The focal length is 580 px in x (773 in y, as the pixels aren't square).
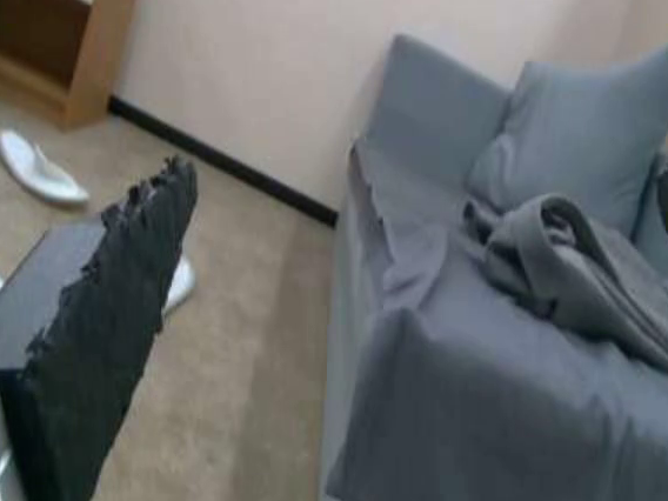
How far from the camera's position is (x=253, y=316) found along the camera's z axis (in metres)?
1.226

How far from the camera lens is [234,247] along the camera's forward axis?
149.9 cm

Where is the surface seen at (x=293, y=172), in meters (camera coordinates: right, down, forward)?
(-0.140, -0.211, 2.037)

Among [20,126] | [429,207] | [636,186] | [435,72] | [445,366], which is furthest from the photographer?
[435,72]

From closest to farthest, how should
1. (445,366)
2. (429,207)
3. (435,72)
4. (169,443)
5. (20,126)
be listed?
(445,366), (169,443), (429,207), (20,126), (435,72)

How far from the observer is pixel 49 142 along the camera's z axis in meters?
1.520

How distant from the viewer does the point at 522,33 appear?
194.3 cm

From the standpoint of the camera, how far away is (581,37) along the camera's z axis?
1946 mm

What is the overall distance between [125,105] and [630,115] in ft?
5.204

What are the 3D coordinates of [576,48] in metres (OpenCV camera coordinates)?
(0.878, -0.546, 1.954)

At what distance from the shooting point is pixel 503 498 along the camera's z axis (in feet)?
1.810

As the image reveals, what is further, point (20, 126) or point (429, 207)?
point (20, 126)

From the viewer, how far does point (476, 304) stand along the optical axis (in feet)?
2.040

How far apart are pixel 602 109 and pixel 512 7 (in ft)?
2.193

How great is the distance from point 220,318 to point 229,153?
0.952 m

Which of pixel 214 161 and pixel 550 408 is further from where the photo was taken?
pixel 214 161

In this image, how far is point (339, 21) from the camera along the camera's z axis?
194.8 centimetres

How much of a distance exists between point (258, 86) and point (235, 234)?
561 mm

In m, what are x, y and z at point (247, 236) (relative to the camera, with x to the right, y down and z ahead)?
(-0.235, -0.031, 1.612)

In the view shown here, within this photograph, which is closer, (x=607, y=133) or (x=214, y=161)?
(x=607, y=133)

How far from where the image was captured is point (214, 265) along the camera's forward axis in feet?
4.414

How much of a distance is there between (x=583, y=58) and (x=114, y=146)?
1592mm

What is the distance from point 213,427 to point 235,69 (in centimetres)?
129.6
